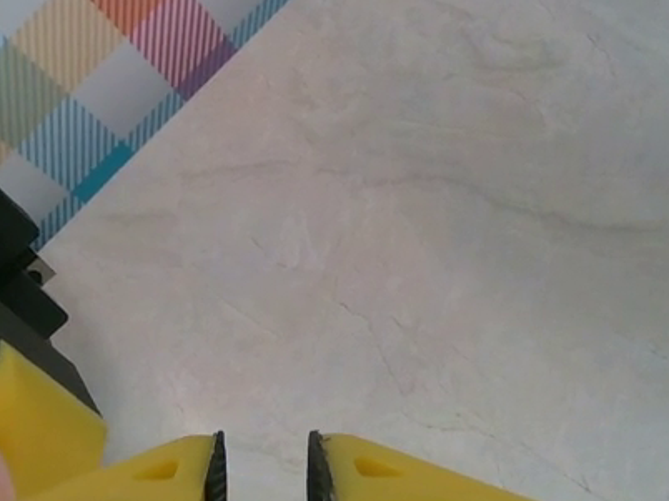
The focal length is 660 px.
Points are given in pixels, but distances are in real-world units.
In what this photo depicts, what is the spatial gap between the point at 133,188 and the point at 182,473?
625 millimetres

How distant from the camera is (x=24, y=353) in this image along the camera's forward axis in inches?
4.78

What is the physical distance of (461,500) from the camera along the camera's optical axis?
0.237 ft

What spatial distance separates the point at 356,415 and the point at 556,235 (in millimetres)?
169

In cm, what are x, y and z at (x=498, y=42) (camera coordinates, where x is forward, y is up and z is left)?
(53.1, 16.6, -12.9)

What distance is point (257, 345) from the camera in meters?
0.49

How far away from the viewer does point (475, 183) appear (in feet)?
1.56

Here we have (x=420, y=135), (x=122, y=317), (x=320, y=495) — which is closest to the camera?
(x=320, y=495)

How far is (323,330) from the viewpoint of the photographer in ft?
1.54

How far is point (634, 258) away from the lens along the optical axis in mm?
399

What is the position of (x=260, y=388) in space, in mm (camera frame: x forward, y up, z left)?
(471, -99, 54)

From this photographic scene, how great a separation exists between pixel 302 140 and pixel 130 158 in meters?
0.23

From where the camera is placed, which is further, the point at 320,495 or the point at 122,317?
the point at 122,317

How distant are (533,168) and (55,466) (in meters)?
0.40

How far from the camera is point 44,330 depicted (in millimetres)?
170

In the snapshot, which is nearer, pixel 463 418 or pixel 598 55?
pixel 463 418

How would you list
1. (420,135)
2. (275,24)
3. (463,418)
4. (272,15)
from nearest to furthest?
(463,418), (420,135), (275,24), (272,15)

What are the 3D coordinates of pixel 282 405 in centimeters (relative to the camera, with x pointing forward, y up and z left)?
(45.6, -10.7, 3.7)

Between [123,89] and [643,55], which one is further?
[123,89]

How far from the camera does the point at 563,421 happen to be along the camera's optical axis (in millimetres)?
373

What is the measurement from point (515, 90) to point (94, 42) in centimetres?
43.4

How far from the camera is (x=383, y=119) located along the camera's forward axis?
21.51 inches

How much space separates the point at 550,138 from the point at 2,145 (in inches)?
21.32
